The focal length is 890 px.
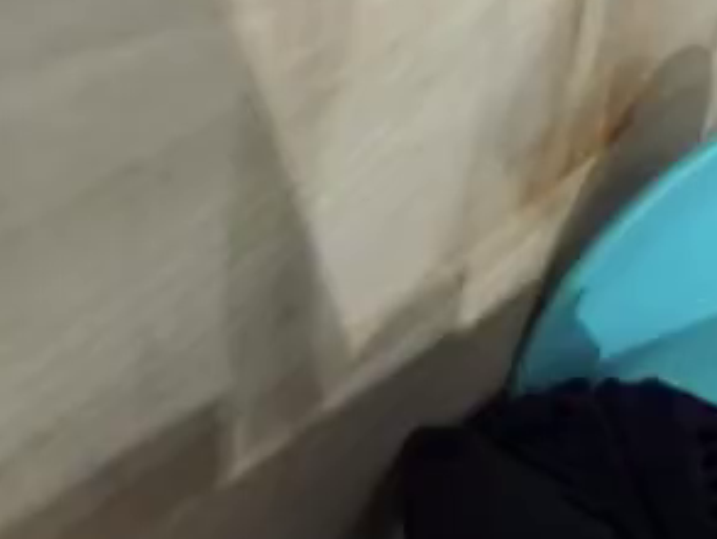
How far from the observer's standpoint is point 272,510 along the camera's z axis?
0.12 meters

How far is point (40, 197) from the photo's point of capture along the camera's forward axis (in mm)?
64

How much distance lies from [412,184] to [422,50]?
0.73 inches

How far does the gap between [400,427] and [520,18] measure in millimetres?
66

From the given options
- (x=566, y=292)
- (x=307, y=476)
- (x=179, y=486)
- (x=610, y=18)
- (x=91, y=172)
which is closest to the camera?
(x=91, y=172)

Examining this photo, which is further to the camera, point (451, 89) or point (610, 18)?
point (610, 18)

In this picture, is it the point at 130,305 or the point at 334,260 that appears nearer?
the point at 130,305

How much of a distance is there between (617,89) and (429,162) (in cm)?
7.1

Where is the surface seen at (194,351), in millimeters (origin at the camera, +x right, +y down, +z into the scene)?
(-16, 8, 88)

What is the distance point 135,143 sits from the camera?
0.07 meters

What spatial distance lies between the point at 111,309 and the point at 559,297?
122 mm

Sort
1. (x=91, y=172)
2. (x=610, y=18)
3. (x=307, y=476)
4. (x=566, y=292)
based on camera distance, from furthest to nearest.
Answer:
1. (x=566, y=292)
2. (x=610, y=18)
3. (x=307, y=476)
4. (x=91, y=172)

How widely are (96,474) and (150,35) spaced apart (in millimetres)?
41

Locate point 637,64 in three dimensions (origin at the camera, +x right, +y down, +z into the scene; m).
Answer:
(0.054, -0.039, 0.174)

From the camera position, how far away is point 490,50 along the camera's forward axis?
0.12 metres

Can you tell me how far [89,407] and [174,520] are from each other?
2.6 cm

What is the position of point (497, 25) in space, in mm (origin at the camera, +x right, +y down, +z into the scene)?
(18, -31, 115)

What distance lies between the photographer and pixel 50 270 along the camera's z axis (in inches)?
2.67

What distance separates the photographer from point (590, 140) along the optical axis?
168 millimetres

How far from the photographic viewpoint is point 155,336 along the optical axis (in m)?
0.08

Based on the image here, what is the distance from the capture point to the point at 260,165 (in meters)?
0.09

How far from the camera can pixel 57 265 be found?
0.07 m

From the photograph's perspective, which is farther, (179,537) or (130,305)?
(179,537)
